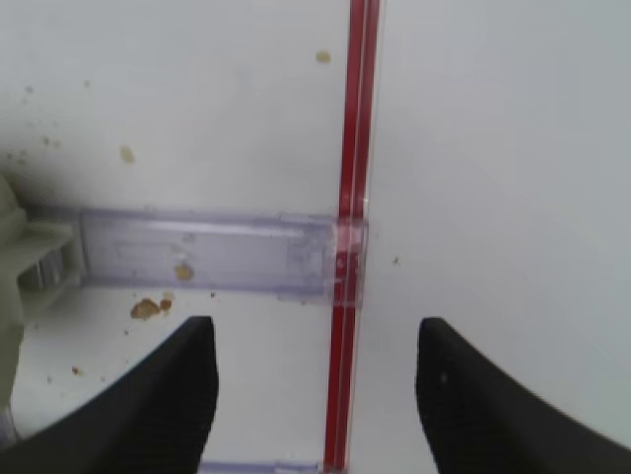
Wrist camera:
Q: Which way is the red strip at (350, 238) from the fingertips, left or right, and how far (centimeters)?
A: right 1.4cm
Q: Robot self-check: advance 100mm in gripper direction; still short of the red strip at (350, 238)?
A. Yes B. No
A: B. No
